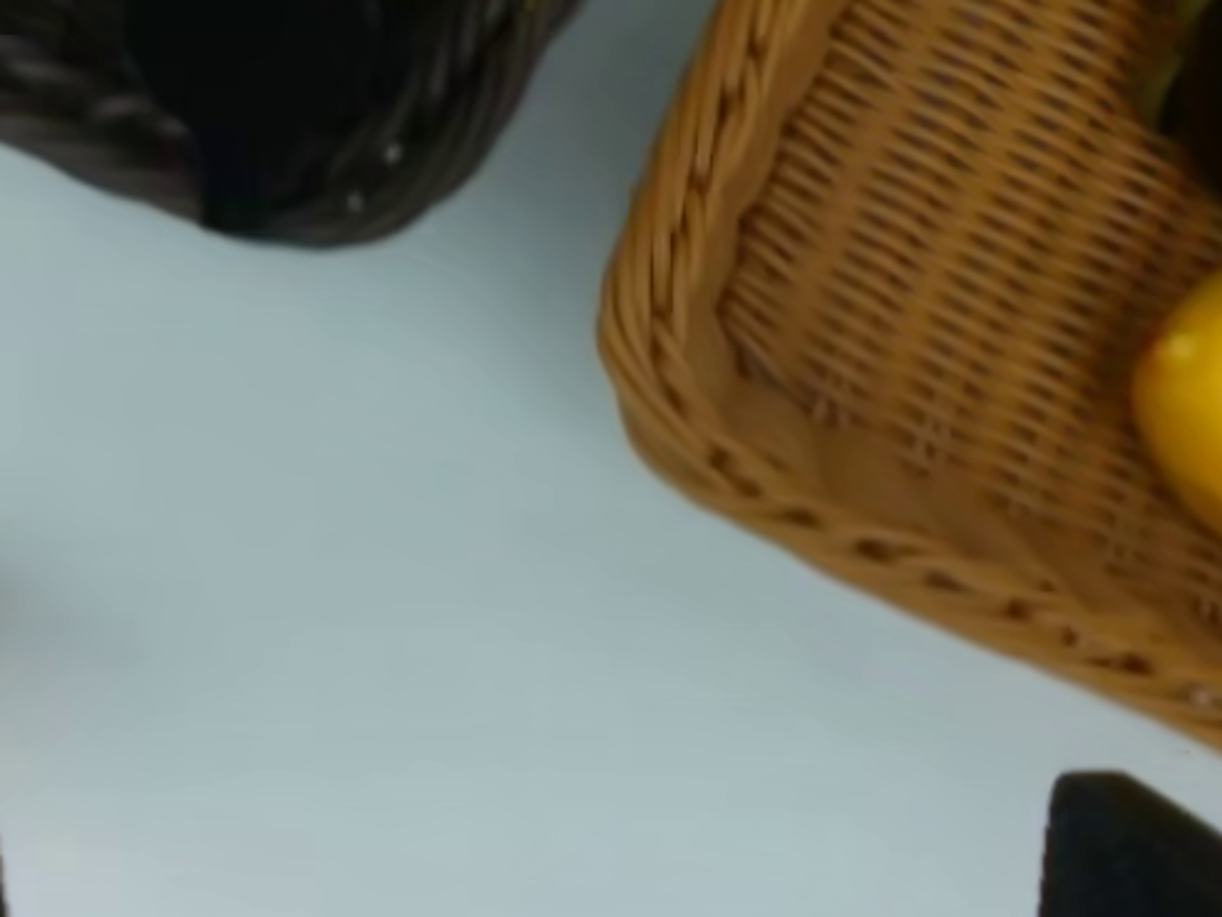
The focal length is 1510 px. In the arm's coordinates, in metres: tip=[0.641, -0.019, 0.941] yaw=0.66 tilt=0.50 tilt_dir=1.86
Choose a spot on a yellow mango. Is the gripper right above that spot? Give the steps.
Yellow mango: pixel (1208, 398)
Spot straight below the gripper: (264, 682)
Error right in the image: about 0.168 m
Error up in the image: about 0.057 m
Image right, in the arm's axes = (cos(yaw), sin(yaw)) = (cos(0.66), sin(0.66)) = (0.790, 0.613)
Image up, in the arm's axes = (-sin(yaw), cos(yaw)) = (-0.613, 0.790)
Move = error right * image right + error up * image up = 0.168 * (0.790, 0.613) + 0.057 * (-0.613, 0.790) = (0.098, 0.148) m
Target = tip + move = (0.641, -0.019) + (0.098, 0.148) = (0.739, 0.129) m
Distance to move = sqrt(0.098^2 + 0.148^2) = 0.178 m
Lined up (within 0.02 m)? 0.178 >= 0.02, so no
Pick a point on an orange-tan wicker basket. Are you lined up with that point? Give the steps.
Orange-tan wicker basket: pixel (873, 249)
Spot straight below the gripper: (264, 682)
Error right in the image: about 0.125 m
Error up in the image: about 0.093 m
Image right, in the arm's axes = (cos(yaw), sin(yaw)) = (cos(0.66), sin(0.66)) = (0.790, 0.613)
Image up, in the arm's axes = (-sin(yaw), cos(yaw)) = (-0.613, 0.790)
Move = error right * image right + error up * image up = 0.125 * (0.790, 0.613) + 0.093 * (-0.613, 0.790) = (0.042, 0.150) m
Target = tip + move = (0.641, -0.019) + (0.042, 0.150) = (0.683, 0.131) m
Distance to move = sqrt(0.042^2 + 0.150^2) = 0.156 m
Lined up (within 0.02 m)? 0.156 >= 0.02, so no
